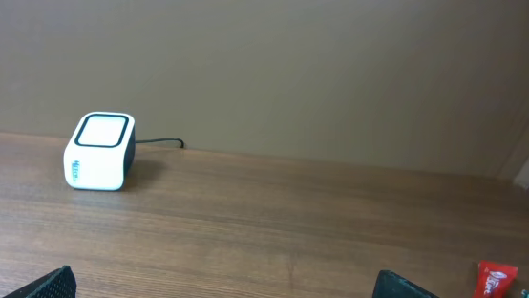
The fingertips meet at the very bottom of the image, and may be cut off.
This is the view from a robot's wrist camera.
What is the fingertip distance to the scanner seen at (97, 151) (m)? Leave out the unit.
0.420
What is the fingertip distance to the red sachet (m)? Leave out the unit.
0.405
